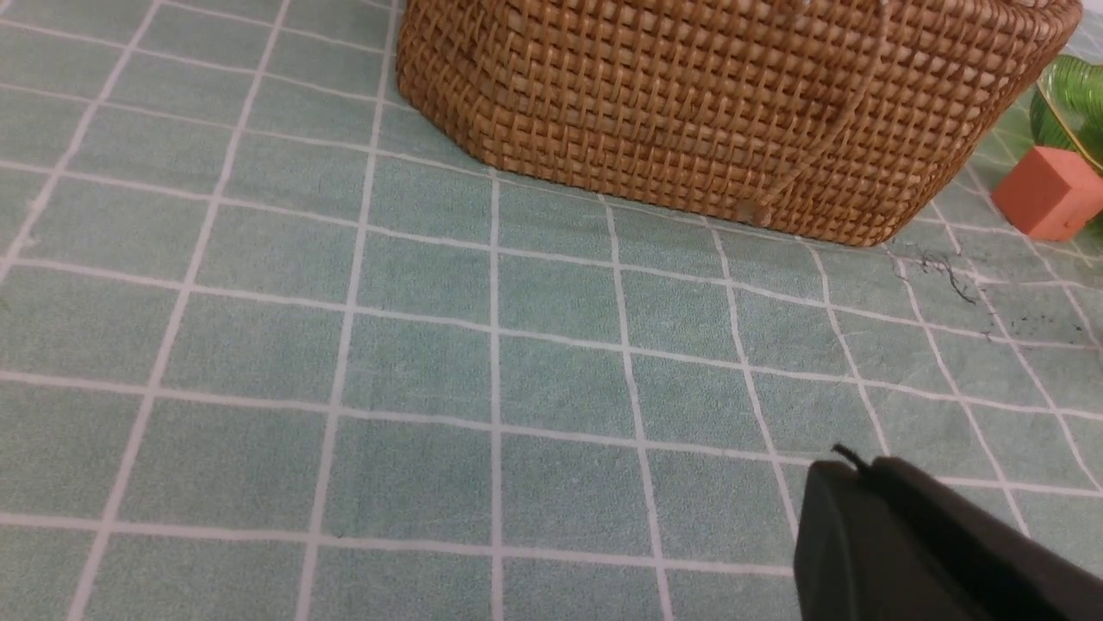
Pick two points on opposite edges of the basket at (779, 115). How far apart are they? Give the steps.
True size ≈ 22.6 cm
Edges: (433, 122), (993, 122)
Size in the image = 993 − 433 = 560 px
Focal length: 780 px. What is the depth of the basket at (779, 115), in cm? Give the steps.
Distance from the camera = focal length × true size ÷ size in the image = 780 × 22.6 ÷ 560 = 31.5 cm
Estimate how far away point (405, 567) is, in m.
0.19
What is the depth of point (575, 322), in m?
0.27
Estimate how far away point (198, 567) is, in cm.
17.7
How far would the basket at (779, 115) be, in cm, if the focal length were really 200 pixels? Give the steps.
Distance from the camera = focal length × true size ÷ size in the image = 200 × 22.6 ÷ 560 = 8.1 cm
